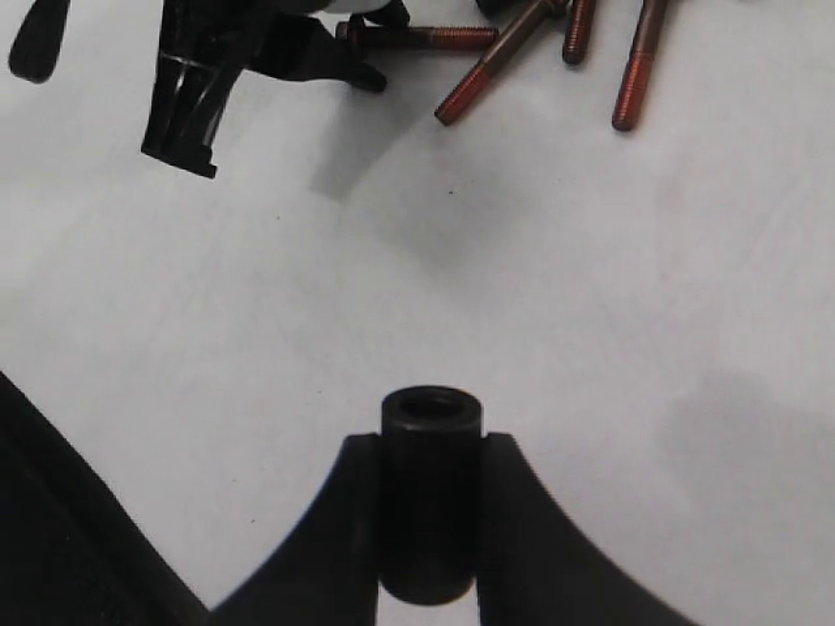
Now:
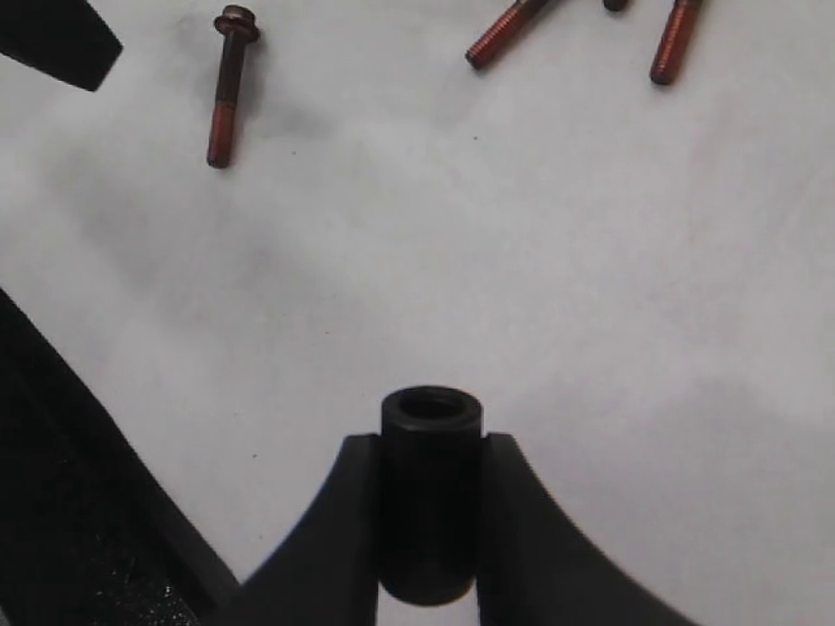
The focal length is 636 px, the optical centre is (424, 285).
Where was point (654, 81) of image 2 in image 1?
[616, 128]
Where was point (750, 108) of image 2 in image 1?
[710, 150]
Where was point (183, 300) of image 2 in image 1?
[170, 367]
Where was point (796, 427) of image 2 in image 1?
[780, 460]
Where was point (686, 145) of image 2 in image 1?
[651, 188]
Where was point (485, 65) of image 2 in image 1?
[454, 122]
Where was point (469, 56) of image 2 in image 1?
[438, 115]
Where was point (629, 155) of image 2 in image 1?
[597, 201]
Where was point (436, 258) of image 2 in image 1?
[418, 311]
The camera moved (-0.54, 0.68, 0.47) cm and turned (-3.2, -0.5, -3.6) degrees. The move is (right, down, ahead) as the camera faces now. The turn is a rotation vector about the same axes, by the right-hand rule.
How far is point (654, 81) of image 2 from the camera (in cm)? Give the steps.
In image 1: (616, 128)
Lens distortion: small
Corrected for the turn = (616, 128) rotated by (3.2, 0.5, 3.6) degrees = (636, 102)
Shift in y = 102 - 81 = 21 px
Pixels from centre = 102 - 285 = -183 px
Depth = (focal length * move down - pixels from centre * move ahead) / shift = (636 * 0.68 - (-183) * 0.47) / 21 = (432.48 - (-86.01)) / 21 = 518.49 / 21 = 24.7 cm
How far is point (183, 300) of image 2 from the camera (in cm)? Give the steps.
In image 1: (170, 367)
Lens distortion: small
Corrected for the turn = (170, 367) rotated by (3.2, 0.5, 3.6) degrees = (174, 315)
Shift in y = 315 - 300 = 15 px
Pixels from centre = 315 - 285 = 30 px
Depth = (focal length * move down - pixels from centre * move ahead) / shift = (636 * 0.68 - 30 * 0.47) / 15 = (432.48 - 14.1) / 15 = 418.38 / 15 = 27.9 cm
